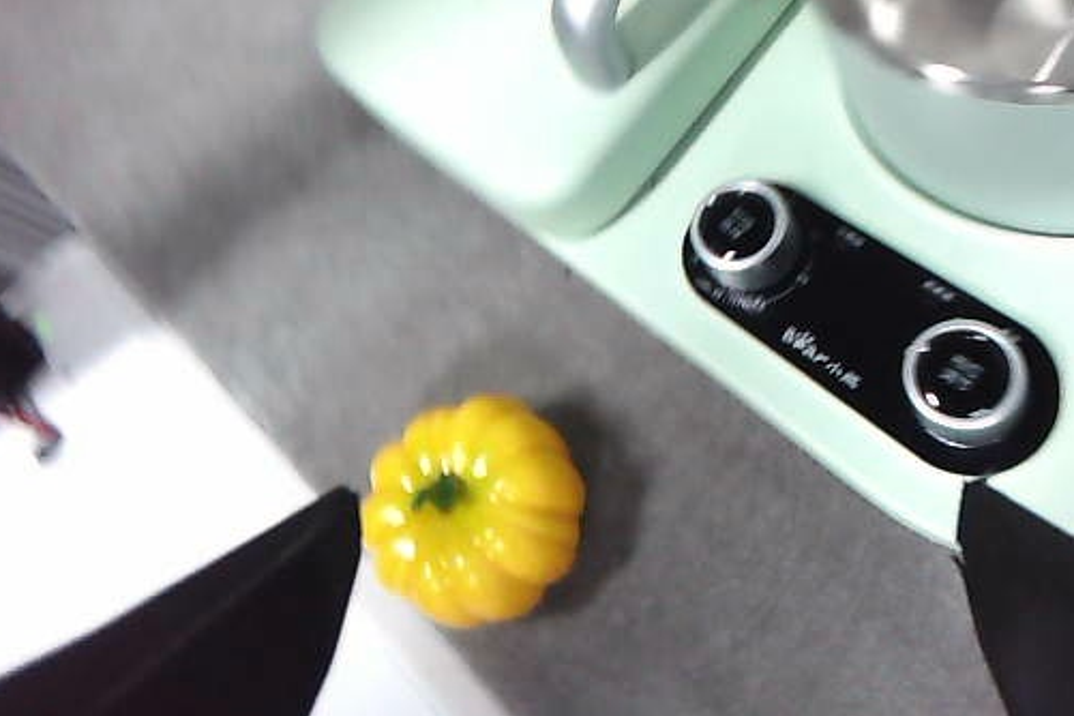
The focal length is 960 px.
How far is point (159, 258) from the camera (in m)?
0.509
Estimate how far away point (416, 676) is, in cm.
37.5
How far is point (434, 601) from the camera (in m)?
0.334
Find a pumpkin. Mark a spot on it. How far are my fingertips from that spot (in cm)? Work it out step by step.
Where the fingertips would meet: pixel (665, 516), depth ≈ 12.3 cm
Pumpkin: pixel (472, 509), depth ≈ 33.5 cm
Forward = object depth - fingertip depth = 33.5 - 12.3 = 21.2 cm
Right of the fingertips ≈ -6.5 cm
Down from the fingertips ≈ 4.8 cm
Total distance = √(forward² + right² + down²) = √(21.2² + (-6.5)² + 4.8²) = 22.7 cm
